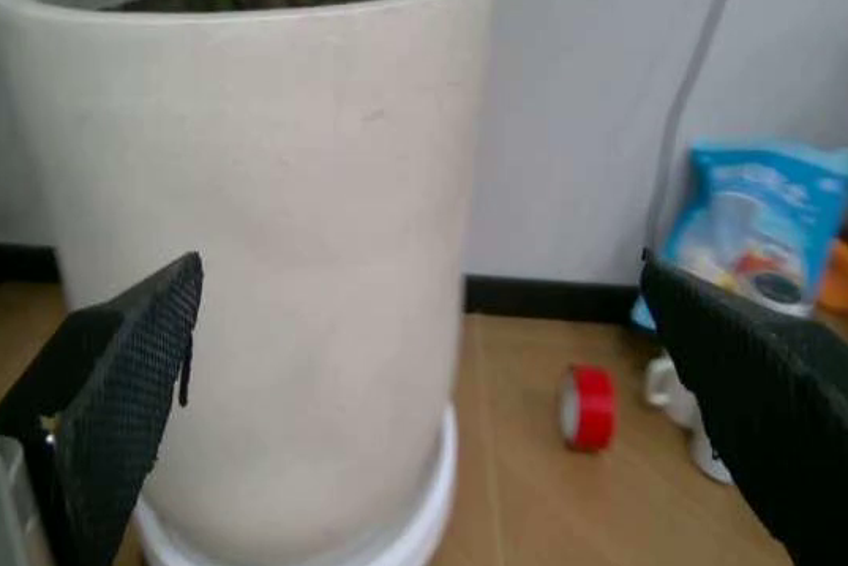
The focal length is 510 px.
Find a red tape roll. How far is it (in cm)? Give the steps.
Position in the image: (588, 408)
Opposite edges: (559, 408), (615, 408)
Span in pixels = 615 - 559 = 56 px
True span: about 7.8 cm
Distance = focal length * true span / span in pixels = 510 * 7.8 / 56 = 71.0 cm
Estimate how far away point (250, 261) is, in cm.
33.5
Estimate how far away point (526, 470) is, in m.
0.716
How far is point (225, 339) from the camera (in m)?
0.358
